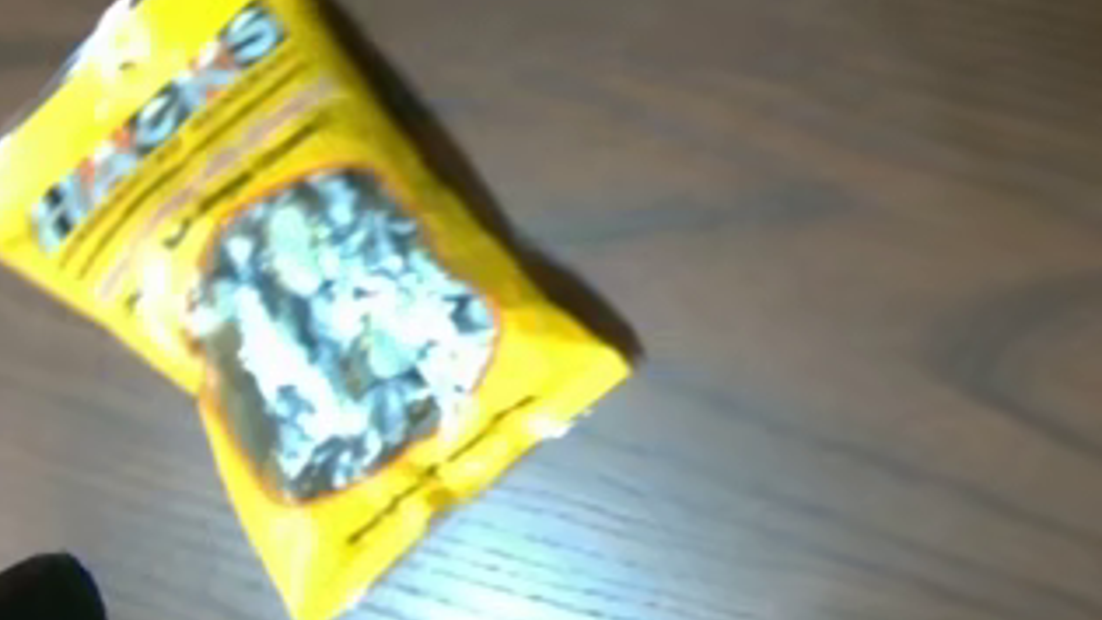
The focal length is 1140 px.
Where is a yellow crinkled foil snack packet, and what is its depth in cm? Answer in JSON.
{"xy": [208, 194], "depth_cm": 29.6}
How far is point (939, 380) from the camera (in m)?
0.30
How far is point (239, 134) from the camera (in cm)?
30.0
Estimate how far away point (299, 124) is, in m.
0.30
